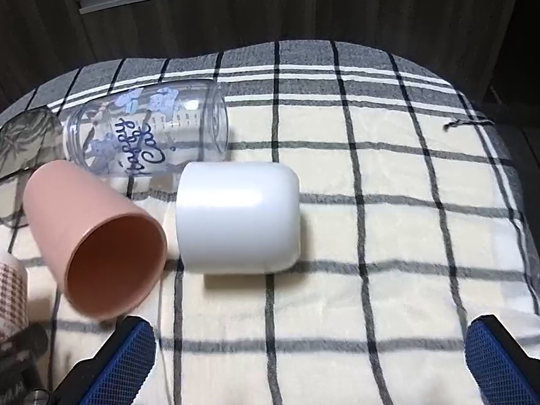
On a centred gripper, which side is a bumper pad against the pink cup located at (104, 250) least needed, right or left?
right
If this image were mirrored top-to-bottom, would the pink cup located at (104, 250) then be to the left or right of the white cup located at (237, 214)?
left
